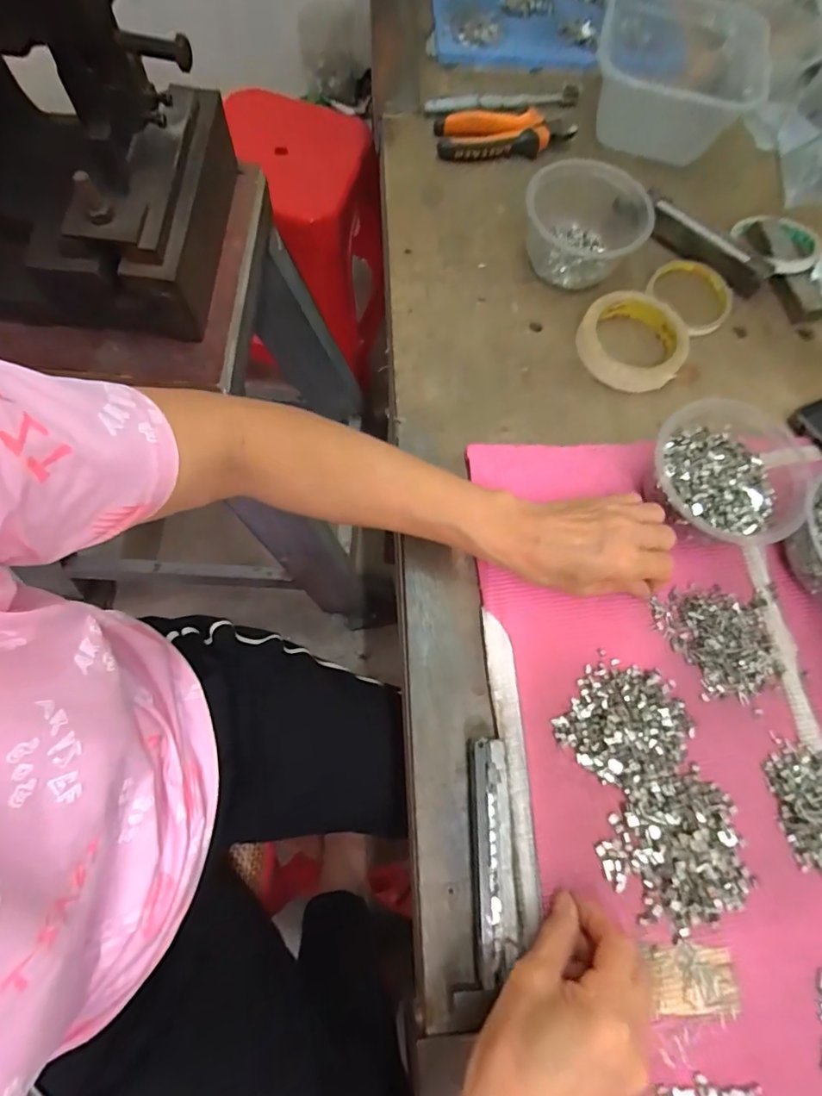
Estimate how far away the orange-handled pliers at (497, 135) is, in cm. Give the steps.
Opposite edges: (434, 134), (577, 131)
Physical size across the line of sight: about 15.3 cm
Size in the image = sqrt((577 - 434)^2 + (134 - 131)^2) = 143 px
Focal length: about 510 px
Distance = focal length * physical size / size in the image = 510 * 15.3 / 143 = 54.6 cm
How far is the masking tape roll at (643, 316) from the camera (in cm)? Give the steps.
Opposite edges: (575, 341), (690, 341)
Physical size across the line of sight: about 10.7 cm
Size in the image = 690 - 575 = 115 px
Distance = focal length * physical size / size in the image = 510 * 10.7 / 115 = 47.5 cm
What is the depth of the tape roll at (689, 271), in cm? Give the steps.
Opposite edges: (660, 267), (721, 327)
Physical size across the line of sight: about 8.6 cm
Size in the image = sqrt((721 - 660)^2 + (327 - 267)^2) = 86 px
Distance = focal length * physical size / size in the image = 510 * 8.6 / 86 = 51.0 cm
